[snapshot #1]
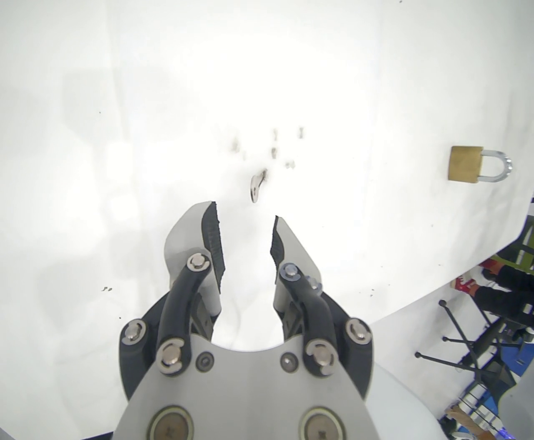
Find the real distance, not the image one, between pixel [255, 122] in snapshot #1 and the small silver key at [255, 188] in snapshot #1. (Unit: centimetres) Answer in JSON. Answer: {"answer_cm": 4.9}
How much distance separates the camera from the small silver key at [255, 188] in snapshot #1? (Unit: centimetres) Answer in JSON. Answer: {"answer_cm": 16.1}
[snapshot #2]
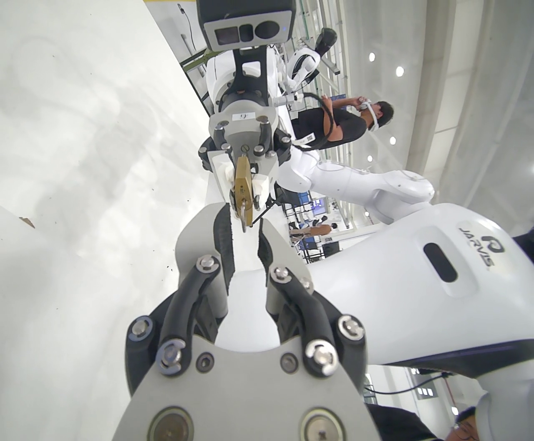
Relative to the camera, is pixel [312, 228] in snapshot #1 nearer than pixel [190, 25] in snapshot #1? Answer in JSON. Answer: {"answer": false}
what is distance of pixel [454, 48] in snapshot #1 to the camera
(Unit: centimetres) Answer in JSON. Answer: {"answer_cm": 19.2}
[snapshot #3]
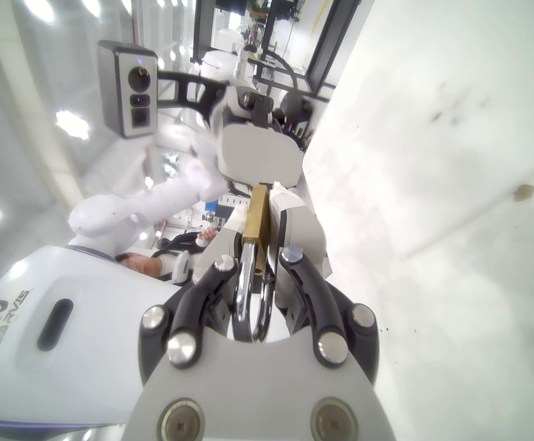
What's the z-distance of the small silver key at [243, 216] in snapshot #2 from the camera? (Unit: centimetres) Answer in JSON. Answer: {"answer_cm": 15.3}
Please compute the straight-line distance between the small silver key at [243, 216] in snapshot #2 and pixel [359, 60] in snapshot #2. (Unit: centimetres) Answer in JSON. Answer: {"answer_cm": 603.8}
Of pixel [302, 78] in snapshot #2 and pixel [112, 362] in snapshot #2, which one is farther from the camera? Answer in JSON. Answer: {"answer": "pixel [302, 78] in snapshot #2"}
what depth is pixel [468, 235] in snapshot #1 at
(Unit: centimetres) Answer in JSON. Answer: {"answer_cm": 32.1}
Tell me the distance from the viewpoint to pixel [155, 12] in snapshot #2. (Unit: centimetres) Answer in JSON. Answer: {"answer_cm": 184.2}
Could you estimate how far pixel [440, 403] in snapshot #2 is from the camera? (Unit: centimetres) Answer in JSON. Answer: {"answer_cm": 365.1}
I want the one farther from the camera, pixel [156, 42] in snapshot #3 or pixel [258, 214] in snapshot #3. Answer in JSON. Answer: {"answer": "pixel [156, 42] in snapshot #3"}
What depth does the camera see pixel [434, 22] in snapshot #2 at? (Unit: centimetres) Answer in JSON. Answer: {"answer_cm": 290.5}
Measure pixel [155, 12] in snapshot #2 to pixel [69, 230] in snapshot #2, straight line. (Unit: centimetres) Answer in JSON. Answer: {"answer_cm": 281.8}
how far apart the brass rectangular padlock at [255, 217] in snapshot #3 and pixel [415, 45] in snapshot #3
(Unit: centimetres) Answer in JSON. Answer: {"answer_cm": 31.8}
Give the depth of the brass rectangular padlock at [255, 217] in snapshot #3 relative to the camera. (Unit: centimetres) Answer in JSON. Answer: {"answer_cm": 10.1}
